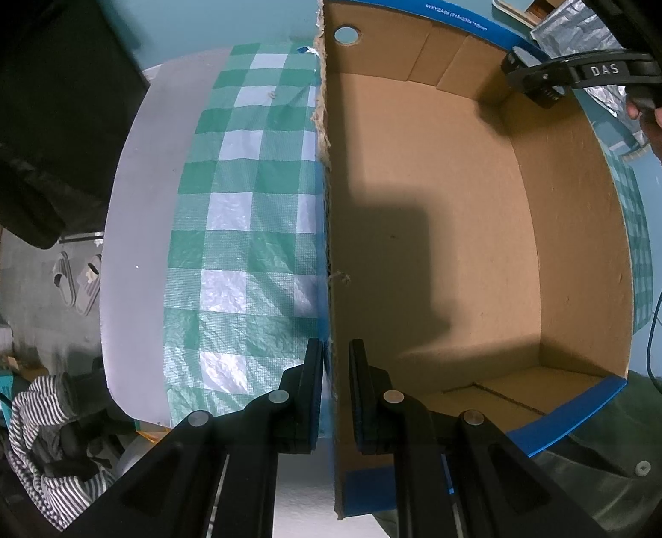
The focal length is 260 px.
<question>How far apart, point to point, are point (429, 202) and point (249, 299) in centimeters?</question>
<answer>That's roughly 15.8 centimeters.</answer>
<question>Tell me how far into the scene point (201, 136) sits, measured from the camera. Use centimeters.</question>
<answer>About 18.9 centimeters.</answer>
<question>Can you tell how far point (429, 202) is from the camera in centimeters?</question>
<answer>That's 19.8 centimeters.</answer>
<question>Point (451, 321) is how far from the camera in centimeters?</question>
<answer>18.6 centimeters from the camera.</answer>
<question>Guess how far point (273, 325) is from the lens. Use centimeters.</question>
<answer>Somewhere near 17.7 centimeters.</answer>
